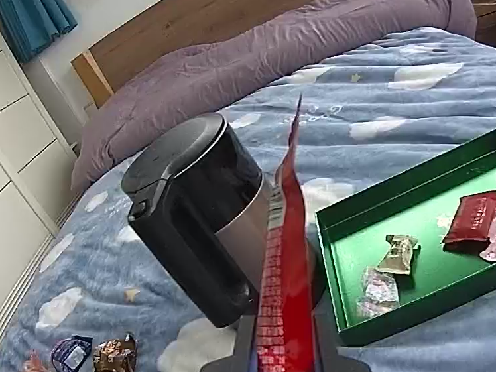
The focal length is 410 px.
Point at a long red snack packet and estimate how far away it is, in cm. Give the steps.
Pixel: (284, 337)
Opposite edges: (256, 345), (314, 343)
Size in the image = √((314 − 256)² + (345 − 343)²) = 58 px
Real size ≈ 1.5 cm
Depth = focal length × real size ÷ size in the image = 410 × 1.5 ÷ 58 = 10.6 cm
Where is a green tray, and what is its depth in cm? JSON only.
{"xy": [410, 203], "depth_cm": 52.5}
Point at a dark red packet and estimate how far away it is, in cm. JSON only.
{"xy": [476, 211], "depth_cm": 43.2}
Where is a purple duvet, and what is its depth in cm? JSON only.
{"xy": [195, 80], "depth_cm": 140.0}
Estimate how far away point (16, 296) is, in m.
1.31
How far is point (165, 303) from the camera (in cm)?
60.1
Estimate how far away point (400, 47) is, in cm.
107.9
